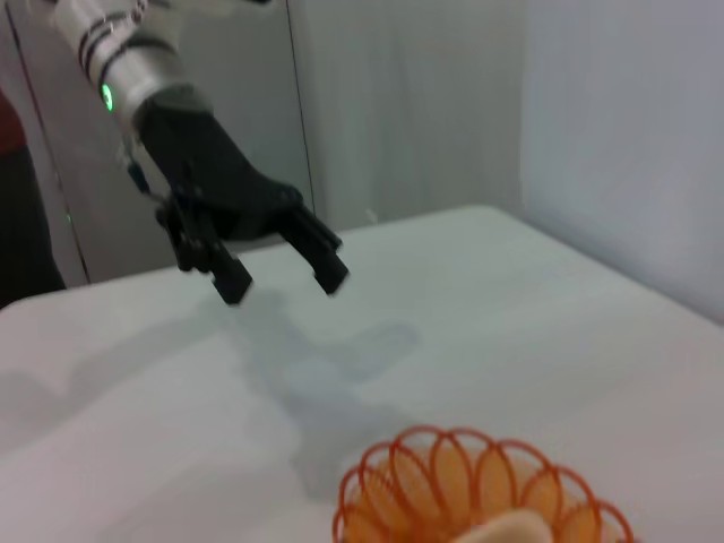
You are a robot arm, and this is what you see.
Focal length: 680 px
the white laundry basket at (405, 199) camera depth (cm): No white laundry basket visible
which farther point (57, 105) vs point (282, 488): point (57, 105)
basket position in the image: (385, 499)
